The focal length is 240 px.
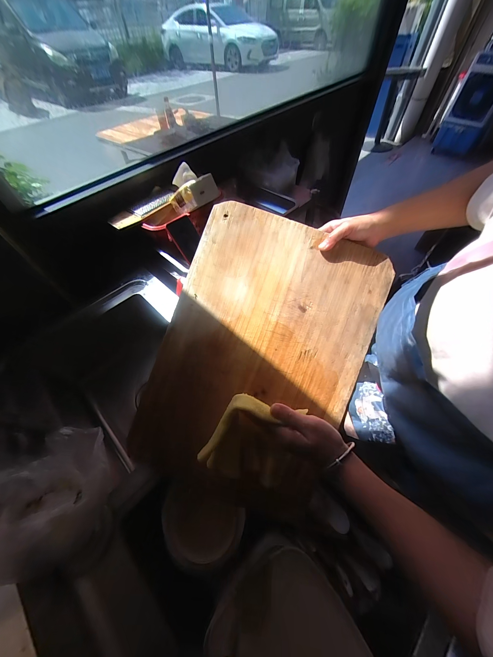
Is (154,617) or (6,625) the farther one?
(154,617)

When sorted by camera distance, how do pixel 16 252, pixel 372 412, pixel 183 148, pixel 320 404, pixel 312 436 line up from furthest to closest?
pixel 183 148 > pixel 16 252 > pixel 320 404 > pixel 372 412 > pixel 312 436

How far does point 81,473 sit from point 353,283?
1.766 feet

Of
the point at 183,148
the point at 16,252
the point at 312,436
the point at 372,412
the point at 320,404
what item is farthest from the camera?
the point at 183,148

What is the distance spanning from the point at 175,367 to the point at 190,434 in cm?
11.4

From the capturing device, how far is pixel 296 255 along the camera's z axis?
16.01 inches

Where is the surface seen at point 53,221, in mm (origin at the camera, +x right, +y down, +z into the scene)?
(-482, -268, 593)

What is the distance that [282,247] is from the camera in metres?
0.41

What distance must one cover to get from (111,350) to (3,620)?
532 mm

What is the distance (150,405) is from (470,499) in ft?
1.33

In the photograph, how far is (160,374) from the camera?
41.5 cm

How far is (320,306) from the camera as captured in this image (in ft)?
1.31

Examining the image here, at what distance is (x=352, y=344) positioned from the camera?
0.40m

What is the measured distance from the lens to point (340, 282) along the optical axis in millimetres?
401

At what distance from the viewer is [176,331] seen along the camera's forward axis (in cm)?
41.4

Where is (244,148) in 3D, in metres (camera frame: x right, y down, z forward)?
(-0.008, -0.714, 0.936)

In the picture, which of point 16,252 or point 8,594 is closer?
point 8,594

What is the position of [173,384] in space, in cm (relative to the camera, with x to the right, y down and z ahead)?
(-12.8, 9.8, 41.4)

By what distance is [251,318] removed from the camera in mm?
406

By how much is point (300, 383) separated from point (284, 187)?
2.965 feet

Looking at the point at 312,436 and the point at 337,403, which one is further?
the point at 337,403

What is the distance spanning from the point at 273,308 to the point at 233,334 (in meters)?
0.08

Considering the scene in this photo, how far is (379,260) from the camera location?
1.317ft
